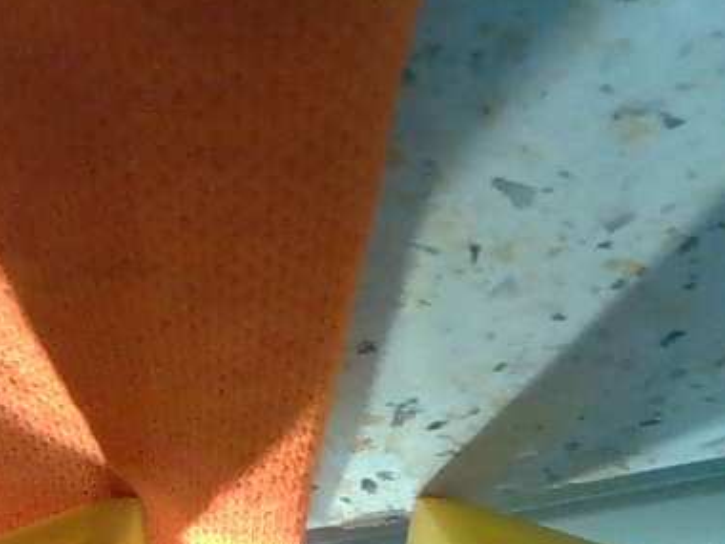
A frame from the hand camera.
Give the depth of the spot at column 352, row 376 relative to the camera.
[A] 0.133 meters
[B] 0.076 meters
[B] 0.076 meters
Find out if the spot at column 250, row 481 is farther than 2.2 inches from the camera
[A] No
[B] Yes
[B] Yes
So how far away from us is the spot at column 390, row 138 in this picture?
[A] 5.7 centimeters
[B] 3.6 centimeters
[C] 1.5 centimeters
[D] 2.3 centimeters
[A] 5.7 centimeters
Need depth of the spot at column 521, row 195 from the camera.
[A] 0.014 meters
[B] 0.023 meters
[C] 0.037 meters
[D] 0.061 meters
[D] 0.061 meters
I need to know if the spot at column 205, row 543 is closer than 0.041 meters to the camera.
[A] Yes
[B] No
[B] No
